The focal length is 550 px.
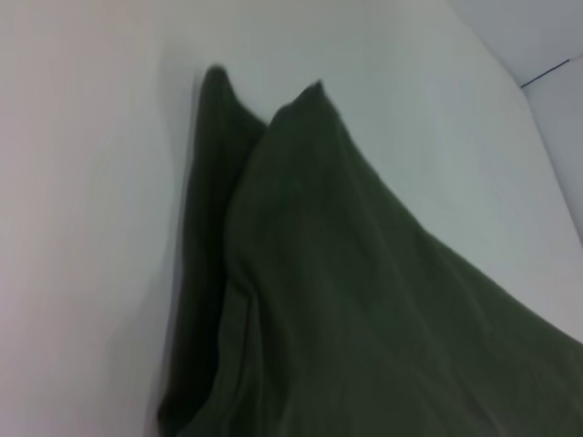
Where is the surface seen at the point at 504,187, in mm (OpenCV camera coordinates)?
(284, -45, 726)

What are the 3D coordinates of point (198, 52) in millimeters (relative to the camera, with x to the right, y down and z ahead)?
(-51, -99, 326)

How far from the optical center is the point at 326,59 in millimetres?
464

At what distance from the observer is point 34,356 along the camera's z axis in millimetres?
179

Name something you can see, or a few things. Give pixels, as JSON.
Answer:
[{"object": "shirt", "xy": [345, 300]}]

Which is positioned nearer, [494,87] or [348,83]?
[348,83]

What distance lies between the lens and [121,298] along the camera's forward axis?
0.215 m

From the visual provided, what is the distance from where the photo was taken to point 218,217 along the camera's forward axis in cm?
25.5

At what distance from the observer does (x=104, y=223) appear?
0.734 feet

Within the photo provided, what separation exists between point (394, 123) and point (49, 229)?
1.248ft

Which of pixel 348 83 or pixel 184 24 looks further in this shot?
pixel 348 83

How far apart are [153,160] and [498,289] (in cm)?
36.9

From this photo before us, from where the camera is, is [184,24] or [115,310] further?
[184,24]

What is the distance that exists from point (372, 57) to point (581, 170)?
2.181ft

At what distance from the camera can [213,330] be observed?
0.230m

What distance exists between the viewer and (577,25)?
1.068m

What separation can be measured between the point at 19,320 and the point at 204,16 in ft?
0.771

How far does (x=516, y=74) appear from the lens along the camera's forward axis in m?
1.152
